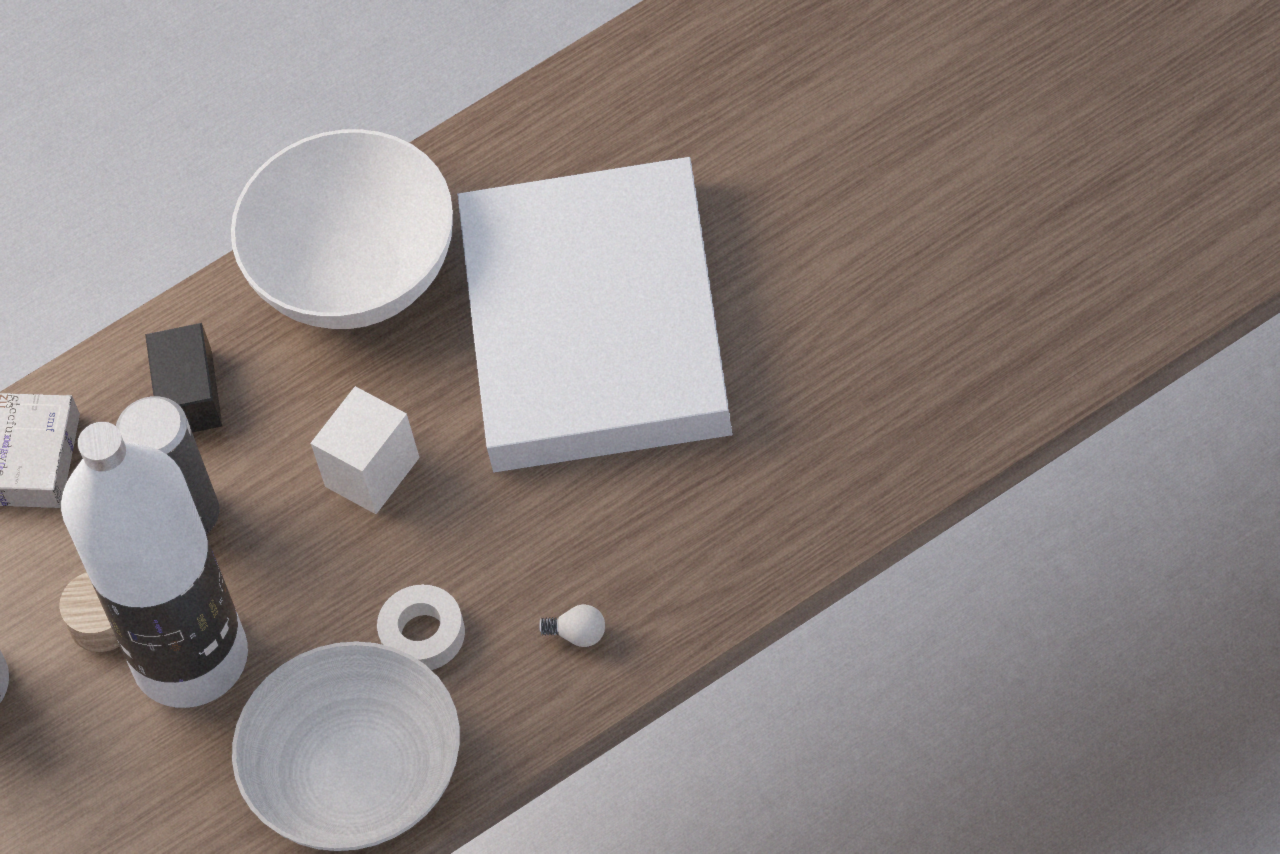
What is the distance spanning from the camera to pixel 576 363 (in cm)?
321.8

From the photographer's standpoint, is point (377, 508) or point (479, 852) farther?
point (479, 852)

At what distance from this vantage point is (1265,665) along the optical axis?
3.794m

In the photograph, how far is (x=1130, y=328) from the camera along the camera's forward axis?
10.585 ft

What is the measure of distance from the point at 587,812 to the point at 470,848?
0.355 feet

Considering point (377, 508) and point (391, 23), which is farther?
point (391, 23)

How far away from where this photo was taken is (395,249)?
3.329 metres

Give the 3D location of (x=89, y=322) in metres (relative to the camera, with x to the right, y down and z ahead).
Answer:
(-0.530, -0.101, 4.116)

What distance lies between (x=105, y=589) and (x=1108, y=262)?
0.811 m

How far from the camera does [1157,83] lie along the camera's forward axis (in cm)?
333.8

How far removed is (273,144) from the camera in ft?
13.782

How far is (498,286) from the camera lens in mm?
3261

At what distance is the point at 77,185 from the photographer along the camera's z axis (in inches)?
165.38

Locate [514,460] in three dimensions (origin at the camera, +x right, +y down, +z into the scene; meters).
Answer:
(-0.094, 0.025, 3.208)

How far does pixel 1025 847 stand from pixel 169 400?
3.234 ft

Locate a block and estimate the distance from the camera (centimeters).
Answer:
(365, 450), 316.7 centimeters

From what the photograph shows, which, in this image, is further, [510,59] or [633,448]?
[510,59]

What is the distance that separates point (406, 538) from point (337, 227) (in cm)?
28.7

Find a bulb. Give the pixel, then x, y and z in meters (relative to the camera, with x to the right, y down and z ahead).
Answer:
[576,625], at (-0.046, 0.144, 3.113)
